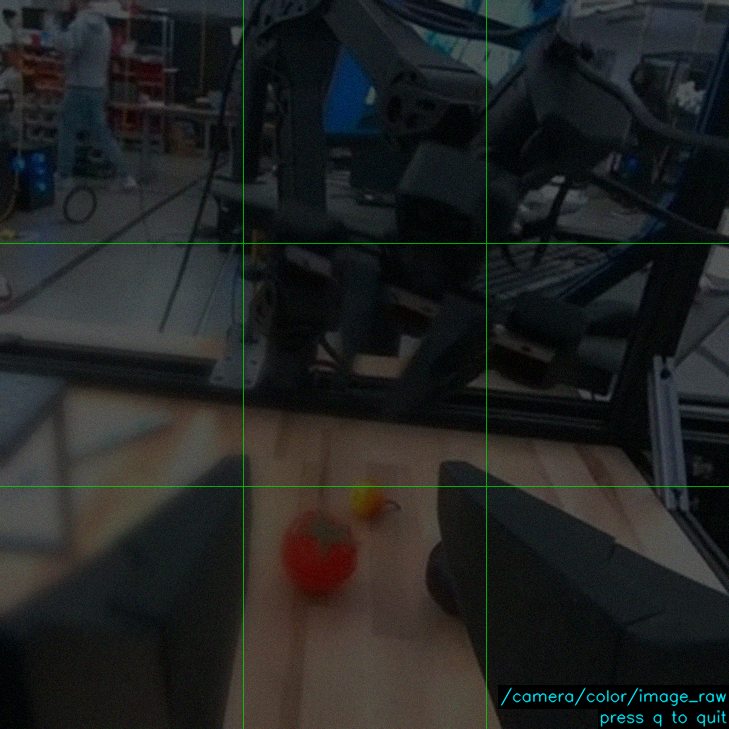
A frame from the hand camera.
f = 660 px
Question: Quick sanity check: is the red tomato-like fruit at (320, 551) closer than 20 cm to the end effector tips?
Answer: no

